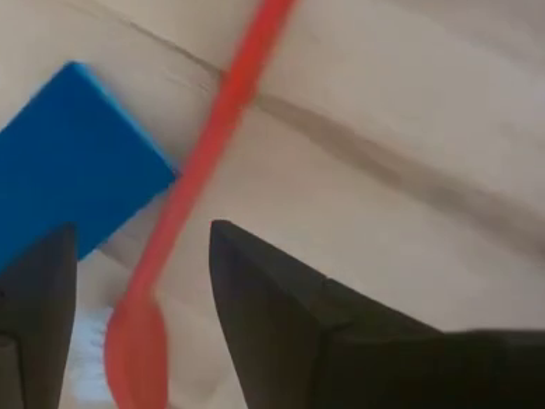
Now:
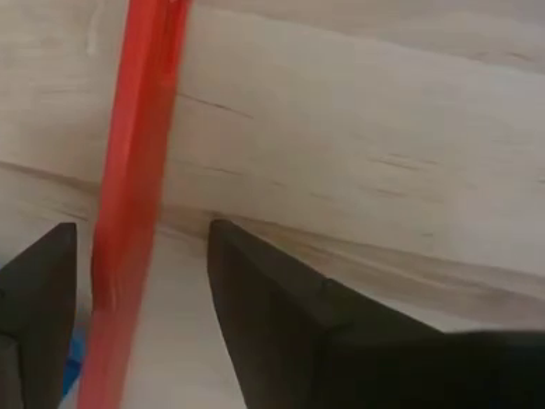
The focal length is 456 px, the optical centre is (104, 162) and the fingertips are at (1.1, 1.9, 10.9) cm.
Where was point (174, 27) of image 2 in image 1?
out of view
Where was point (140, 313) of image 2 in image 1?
[223, 156]
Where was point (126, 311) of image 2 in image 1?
[214, 153]
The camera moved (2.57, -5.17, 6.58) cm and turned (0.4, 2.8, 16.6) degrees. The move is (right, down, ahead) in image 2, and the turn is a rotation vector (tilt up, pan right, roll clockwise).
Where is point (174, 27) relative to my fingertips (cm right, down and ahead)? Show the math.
Match in image 1: out of view, so can't triangulate
Estimated depth ≈ 9.6 cm
Right of the camera = (x - centre x) × depth / focal length = (174 - 104) × 9.6 / 456 = 1.5 cm
Down from the camera = (y - centre y) × depth / focal length = (27 - 162) × 9.6 / 456 = -2.8 cm
Offset = (right, down, depth) - fingertips = (1.5, -2.8, 9.6) - (1.1, 1.9, 10.9) = (0.4, -4.7, -1.3) cm
Between the fingers? no
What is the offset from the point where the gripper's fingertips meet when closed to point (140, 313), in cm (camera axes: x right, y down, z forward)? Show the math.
Match in image 1: (223, 156)
Lens distortion: small
Without the rotation = (223, 156) rotated by (-0.4, -2.8, -16.6) degrees = (194, 129)
Parallax in y = 129 - 313 = -184 px
Pixels from centre = 129 - 162 = -33 px
Depth = (focal length × move down - pixels from centre × move ahead) / parallax = (456 × (-5.17) - (-33) × 6.58) / (-184) = (-2357.52 - (-217.14)) / (-184) = -2140.38 / (-184) = 11.6 cm
Right of the camera = (x - centre x) × depth / focal length = (140 - 104) × 11.6 / 456 = 0.9 cm
Down from the camera = (y - centre y) × depth / focal length = (313 - 162) × 11.6 / 456 = 3.8 cm
Offset = (right, down, depth) - fingertips = (0.9, 3.8, 11.6) - (1.1, 1.9, 10.9) = (-0.2, 1.9, 0.7) cm
Between the fingers? no
